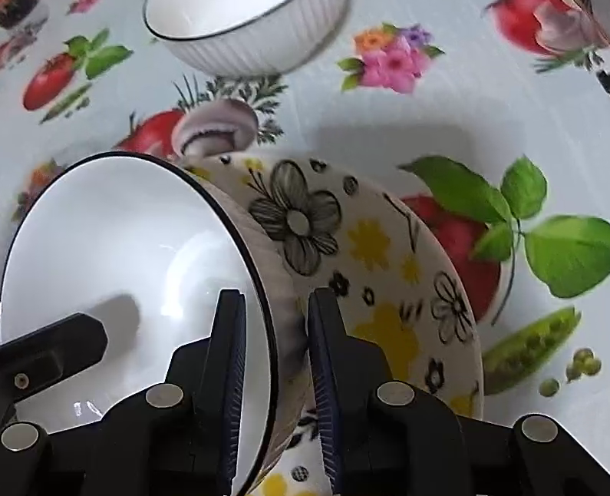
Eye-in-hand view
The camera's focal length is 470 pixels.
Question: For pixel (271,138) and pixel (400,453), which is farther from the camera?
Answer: pixel (271,138)

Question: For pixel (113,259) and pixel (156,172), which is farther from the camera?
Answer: pixel (113,259)

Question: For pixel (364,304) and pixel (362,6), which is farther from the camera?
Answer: pixel (362,6)

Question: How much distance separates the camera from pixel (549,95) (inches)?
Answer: about 7.9 inches

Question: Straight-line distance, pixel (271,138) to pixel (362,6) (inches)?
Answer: about 4.2 inches

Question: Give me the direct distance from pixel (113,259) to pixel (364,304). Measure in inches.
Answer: about 3.8 inches

